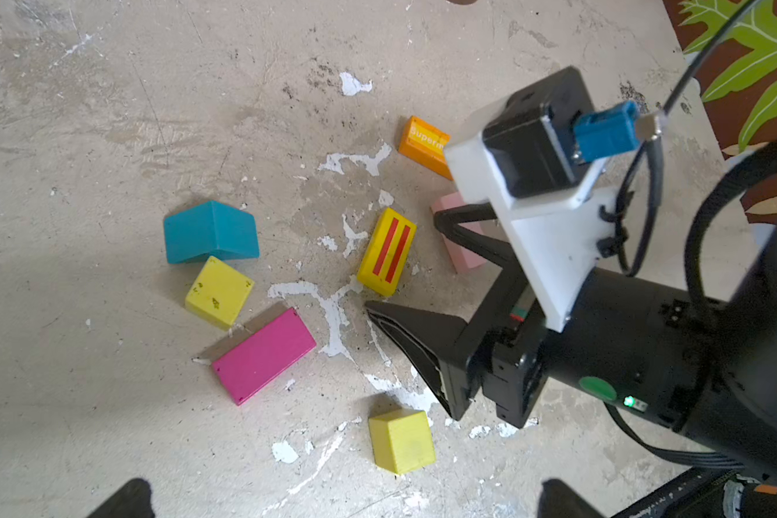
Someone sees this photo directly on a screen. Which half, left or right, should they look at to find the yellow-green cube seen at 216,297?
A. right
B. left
B
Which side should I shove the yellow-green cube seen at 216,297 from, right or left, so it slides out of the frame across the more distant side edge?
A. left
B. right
A
